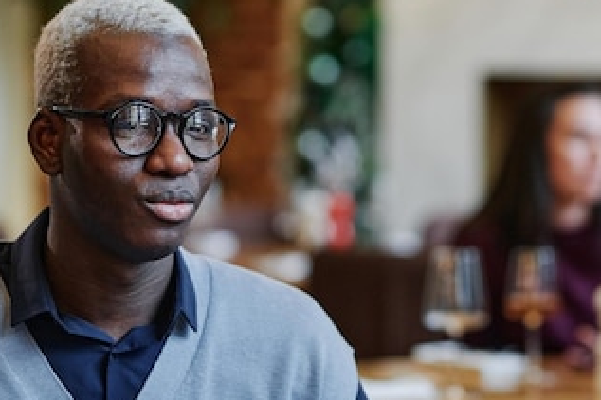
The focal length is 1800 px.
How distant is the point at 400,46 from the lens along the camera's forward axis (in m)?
7.85

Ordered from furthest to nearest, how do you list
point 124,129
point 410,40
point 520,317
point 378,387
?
point 410,40, point 520,317, point 378,387, point 124,129

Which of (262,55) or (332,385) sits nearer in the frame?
(332,385)

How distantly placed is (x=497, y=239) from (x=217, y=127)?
7.27ft

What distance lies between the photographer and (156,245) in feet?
5.65

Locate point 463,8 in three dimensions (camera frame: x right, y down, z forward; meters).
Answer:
(0.70, -0.83, 7.81)

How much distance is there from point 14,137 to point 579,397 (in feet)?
19.0

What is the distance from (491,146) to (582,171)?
14.0ft

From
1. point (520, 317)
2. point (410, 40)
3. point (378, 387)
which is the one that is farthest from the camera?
point (410, 40)

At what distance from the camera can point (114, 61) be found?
1.72 m

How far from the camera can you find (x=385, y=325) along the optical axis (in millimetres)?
4285

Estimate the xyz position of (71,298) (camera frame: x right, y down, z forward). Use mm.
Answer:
(-224, 96, 1761)

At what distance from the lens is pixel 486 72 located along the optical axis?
7.86 metres

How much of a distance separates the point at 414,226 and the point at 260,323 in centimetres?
602

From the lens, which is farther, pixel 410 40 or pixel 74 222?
pixel 410 40

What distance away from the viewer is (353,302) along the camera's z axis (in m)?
4.32

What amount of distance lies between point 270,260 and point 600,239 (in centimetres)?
176

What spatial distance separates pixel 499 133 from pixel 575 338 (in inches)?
173

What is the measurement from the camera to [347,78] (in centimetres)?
799

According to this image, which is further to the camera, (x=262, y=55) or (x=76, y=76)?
(x=262, y=55)

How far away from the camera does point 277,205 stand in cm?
770

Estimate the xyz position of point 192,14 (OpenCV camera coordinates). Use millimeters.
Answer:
(-461, -793, 7727)

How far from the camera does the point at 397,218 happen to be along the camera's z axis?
7.81 meters
